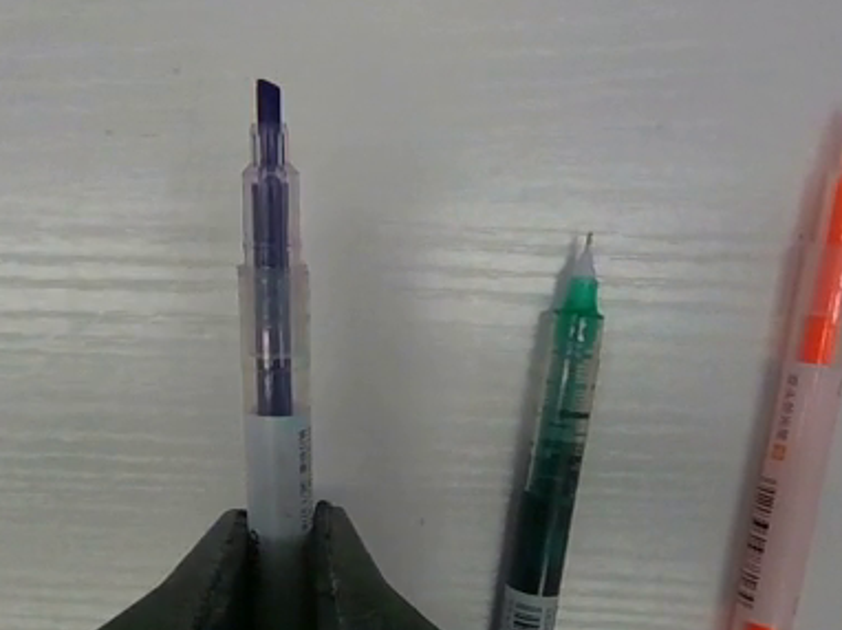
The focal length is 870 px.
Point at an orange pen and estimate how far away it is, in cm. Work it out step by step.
Position in the image: (807, 402)
Endpoints: (782, 387), (840, 399)
Size in the image = sqrt((840 - 782)^2 + (399 - 387)^2) = 59 px
Physical size: about 1.0 cm
Depth = focal length * physical size / size in the image = 870 * 1.0 / 59 = 14.7 cm
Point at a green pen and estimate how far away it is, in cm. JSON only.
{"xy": [549, 468], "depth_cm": 15.4}
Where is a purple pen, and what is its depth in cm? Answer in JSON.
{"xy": [274, 302], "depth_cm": 13.0}
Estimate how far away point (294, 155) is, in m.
0.15
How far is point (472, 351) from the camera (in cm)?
15.7
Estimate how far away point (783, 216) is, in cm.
15.3
